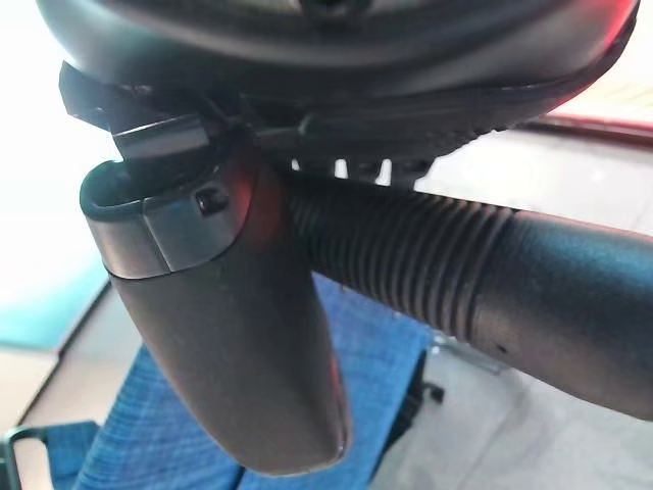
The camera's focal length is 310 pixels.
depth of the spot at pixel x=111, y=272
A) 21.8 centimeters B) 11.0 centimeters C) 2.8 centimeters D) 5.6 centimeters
D
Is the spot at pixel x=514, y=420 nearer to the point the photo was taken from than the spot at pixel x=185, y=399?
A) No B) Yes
A
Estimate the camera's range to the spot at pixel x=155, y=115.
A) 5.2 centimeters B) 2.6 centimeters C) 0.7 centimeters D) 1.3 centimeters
A
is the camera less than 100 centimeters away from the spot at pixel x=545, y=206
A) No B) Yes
B
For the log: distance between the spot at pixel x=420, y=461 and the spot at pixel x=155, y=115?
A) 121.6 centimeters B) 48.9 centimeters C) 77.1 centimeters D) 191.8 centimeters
C
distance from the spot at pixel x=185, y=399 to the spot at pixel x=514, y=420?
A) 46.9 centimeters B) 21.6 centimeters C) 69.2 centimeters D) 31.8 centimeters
C
